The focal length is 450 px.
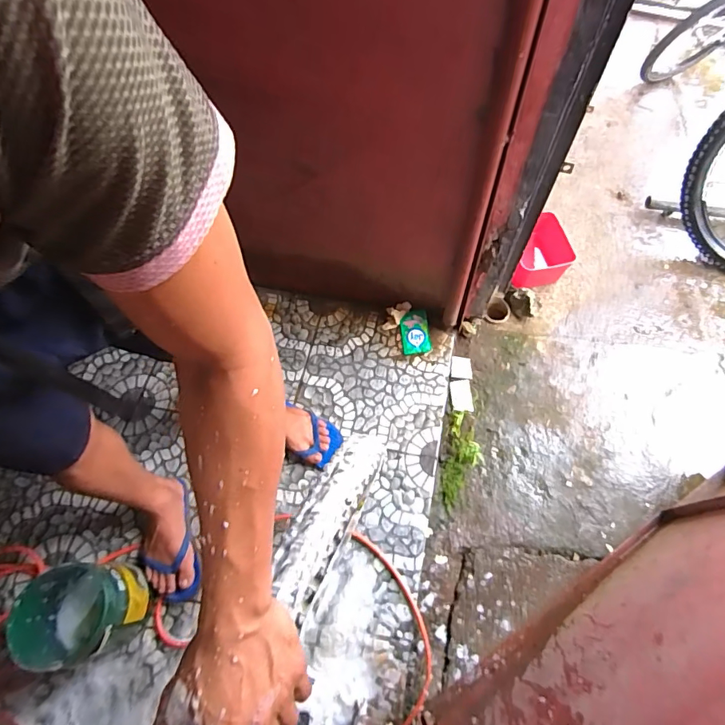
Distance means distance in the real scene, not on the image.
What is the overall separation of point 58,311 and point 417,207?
2.161ft

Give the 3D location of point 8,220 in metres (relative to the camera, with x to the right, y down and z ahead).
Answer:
(-0.142, -0.059, 0.200)

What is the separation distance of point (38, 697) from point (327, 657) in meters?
0.569

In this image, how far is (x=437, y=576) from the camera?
1.085m

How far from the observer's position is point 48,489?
1195 mm

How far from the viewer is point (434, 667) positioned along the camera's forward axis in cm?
101.8

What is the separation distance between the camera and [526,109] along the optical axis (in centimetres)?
68.0

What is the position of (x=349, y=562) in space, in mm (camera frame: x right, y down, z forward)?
(-19, 455, 1089)

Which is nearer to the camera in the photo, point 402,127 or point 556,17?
point 556,17

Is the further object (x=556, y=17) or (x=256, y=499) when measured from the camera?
(x=556, y=17)

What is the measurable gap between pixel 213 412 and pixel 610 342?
1.303 m

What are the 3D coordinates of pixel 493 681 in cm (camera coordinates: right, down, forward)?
(26.9, 63.3, 92.7)

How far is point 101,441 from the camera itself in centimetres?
87.6

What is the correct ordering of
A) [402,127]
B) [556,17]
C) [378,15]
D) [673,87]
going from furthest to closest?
[673,87] → [402,127] → [378,15] → [556,17]

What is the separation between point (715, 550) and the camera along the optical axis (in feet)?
2.310

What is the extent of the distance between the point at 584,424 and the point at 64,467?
3.812 ft

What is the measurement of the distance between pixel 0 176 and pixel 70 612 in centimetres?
113.7

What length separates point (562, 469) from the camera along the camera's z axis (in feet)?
3.857

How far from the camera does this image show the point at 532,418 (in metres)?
1.238

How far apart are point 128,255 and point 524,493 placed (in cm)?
113.4

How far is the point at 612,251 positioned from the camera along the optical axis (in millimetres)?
1446

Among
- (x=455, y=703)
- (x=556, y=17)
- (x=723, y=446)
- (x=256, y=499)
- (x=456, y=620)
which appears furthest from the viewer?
(x=723, y=446)

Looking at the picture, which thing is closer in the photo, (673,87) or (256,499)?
(256,499)
